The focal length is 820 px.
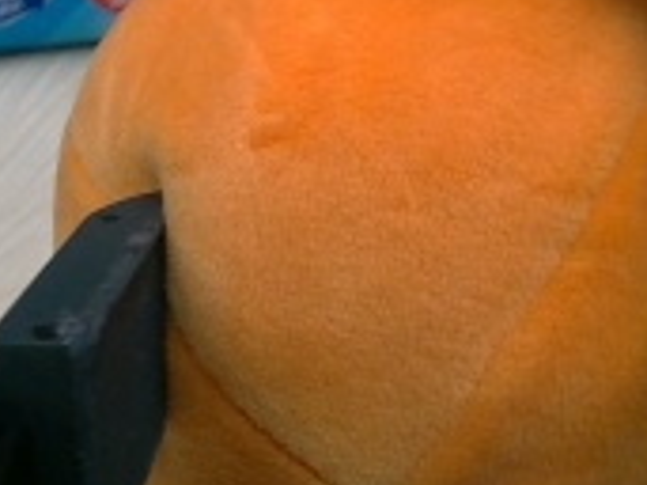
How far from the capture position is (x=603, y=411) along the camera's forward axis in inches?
3.12

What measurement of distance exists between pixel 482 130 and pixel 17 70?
26.9 centimetres

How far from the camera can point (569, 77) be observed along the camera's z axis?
0.08 meters

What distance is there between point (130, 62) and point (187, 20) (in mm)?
10

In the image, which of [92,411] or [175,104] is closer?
[92,411]

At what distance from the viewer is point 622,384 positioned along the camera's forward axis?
0.08 meters

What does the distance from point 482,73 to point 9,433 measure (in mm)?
54

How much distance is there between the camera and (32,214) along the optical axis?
0.25m

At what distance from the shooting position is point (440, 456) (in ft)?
0.26

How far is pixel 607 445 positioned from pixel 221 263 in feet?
0.14

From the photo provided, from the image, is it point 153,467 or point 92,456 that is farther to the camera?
point 153,467

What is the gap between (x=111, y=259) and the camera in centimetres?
8.1

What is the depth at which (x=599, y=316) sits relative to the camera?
7.9cm

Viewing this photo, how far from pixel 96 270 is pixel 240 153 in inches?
0.71

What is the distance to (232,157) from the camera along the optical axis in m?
0.08

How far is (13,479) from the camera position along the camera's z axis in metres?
0.07

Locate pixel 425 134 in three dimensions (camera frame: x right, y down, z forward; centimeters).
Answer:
(1.0, -1.1, 8.0)

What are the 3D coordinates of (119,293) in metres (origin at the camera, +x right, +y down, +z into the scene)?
(-0.018, 0.004, 0.075)

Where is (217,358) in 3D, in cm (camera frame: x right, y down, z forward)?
(-1.1, 1.2, 8.4)
